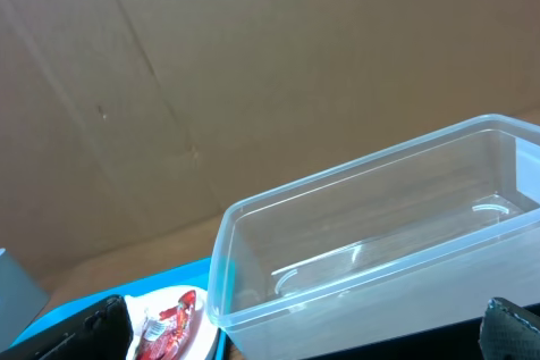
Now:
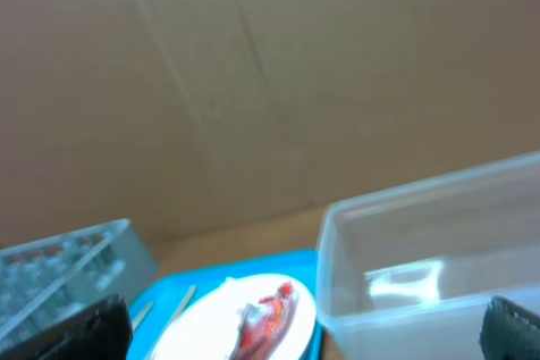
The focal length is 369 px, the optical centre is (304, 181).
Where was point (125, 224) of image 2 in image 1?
[0, 253]
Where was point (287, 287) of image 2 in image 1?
[191, 297]
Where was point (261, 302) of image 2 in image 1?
[163, 317]
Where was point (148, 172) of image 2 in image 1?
[28, 191]
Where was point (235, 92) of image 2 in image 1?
[124, 97]
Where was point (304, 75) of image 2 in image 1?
[199, 76]
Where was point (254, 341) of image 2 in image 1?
[153, 358]
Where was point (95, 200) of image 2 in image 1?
out of view
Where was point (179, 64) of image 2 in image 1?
[56, 67]
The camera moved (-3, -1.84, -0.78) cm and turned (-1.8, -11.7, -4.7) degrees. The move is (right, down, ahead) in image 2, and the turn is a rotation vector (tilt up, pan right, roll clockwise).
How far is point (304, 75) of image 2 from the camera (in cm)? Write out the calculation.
In image 1: (199, 76)
Lens distortion: small
Corrected for the turn = (199, 76) rotated by (1.8, 11.7, 4.7) degrees = (285, 62)
Shift in x = 285 - 304 = -19 px
Pixels from centre = 285 - 304 = -19 px
Depth = (focal length * move right - pixels from centre * move ahead) / shift = (369 * (-3) - (-19) * (-0.78)) / (-19) = (-1107 - 14.82) / (-19) = -1121.82 / (-19) = 59.0 cm
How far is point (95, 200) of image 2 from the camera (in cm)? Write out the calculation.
In image 1: out of view, so can't triangulate
Depth by eye ≈ 73.9 cm
